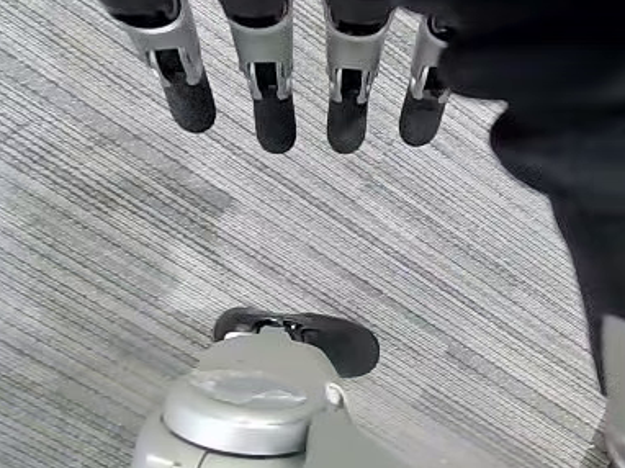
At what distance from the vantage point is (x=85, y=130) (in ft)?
1.75

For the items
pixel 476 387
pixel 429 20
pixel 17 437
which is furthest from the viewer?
pixel 476 387

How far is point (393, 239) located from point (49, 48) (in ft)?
1.34

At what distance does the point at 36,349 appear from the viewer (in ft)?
1.74

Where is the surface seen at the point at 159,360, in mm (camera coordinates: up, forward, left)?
(-131, 545, 157)

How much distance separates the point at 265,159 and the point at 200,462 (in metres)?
0.40

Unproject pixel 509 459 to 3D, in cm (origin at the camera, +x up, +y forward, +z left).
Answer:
(-26.4, 59.9, -23.2)

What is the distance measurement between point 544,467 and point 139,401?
469 millimetres

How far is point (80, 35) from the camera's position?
0.53m

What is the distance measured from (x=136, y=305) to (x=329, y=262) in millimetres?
205

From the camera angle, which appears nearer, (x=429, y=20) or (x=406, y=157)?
(x=429, y=20)

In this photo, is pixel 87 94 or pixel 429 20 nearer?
pixel 429 20

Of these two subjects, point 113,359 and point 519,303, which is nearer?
point 113,359

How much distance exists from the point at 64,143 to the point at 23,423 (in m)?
0.28

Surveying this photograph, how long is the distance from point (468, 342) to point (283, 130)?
469 mm

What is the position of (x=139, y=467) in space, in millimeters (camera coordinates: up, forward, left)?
(-89, 205, 66)

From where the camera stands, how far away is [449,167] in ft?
1.93

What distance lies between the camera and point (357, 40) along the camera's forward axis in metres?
0.15

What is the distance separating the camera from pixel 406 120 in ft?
0.59

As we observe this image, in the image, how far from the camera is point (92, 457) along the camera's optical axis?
0.54m

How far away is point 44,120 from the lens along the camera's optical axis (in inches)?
20.84

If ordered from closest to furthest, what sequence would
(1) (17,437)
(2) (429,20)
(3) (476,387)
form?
(2) (429,20) → (1) (17,437) → (3) (476,387)

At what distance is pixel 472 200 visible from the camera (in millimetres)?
593
